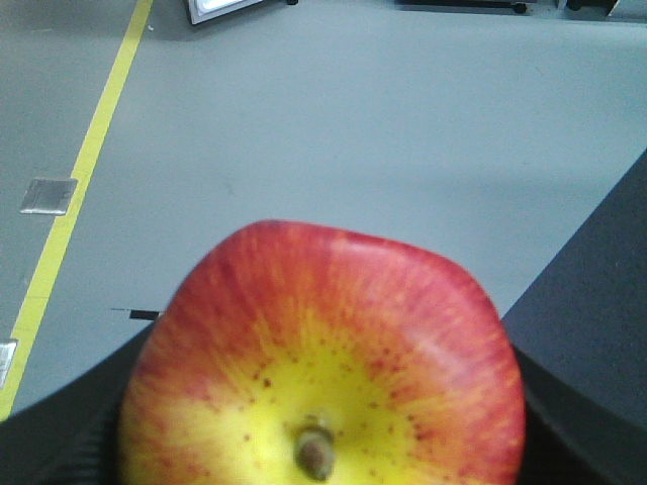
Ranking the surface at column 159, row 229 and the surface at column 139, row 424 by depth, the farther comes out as the surface at column 159, row 229.
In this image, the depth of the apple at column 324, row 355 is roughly 0.08 meters.
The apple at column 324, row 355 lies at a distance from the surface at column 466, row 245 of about 1.23 meters.
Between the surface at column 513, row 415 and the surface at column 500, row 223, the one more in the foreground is the surface at column 513, row 415.
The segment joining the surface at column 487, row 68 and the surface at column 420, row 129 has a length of 0.37 meters.
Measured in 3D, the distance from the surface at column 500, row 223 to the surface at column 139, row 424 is 1.32 meters.
